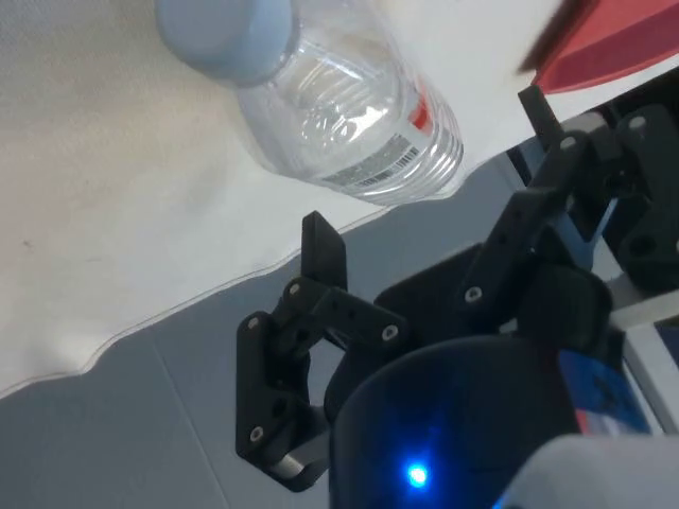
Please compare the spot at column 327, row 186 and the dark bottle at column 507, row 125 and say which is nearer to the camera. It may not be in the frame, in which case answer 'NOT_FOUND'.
NOT_FOUND
